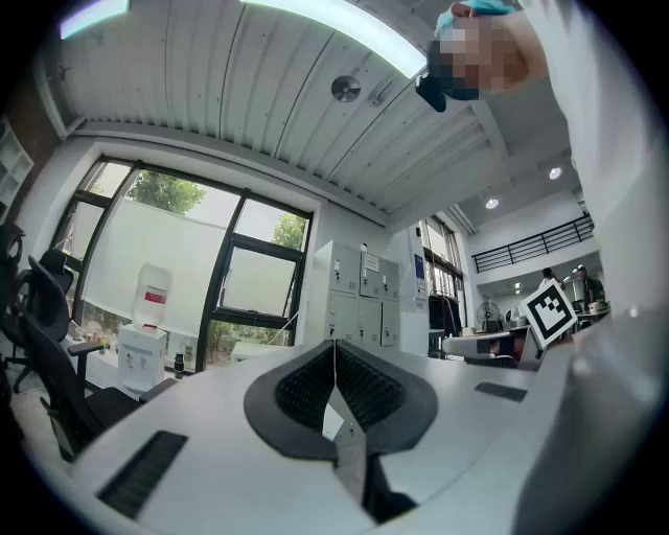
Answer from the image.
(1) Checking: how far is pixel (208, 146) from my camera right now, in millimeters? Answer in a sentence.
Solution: The depth of pixel (208, 146) is 1276 millimeters.
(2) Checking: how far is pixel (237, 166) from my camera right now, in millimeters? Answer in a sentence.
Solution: The depth of pixel (237, 166) is 1539 millimeters.
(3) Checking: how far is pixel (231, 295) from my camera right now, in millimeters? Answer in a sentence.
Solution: The depth of pixel (231, 295) is 1639 millimeters.
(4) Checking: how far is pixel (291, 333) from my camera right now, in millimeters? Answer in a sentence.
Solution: The depth of pixel (291, 333) is 1694 millimeters.
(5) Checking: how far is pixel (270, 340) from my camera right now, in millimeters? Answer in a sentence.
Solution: The depth of pixel (270, 340) is 1670 millimeters.
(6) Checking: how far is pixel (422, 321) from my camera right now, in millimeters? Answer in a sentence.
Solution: The depth of pixel (422, 321) is 1727 millimeters.
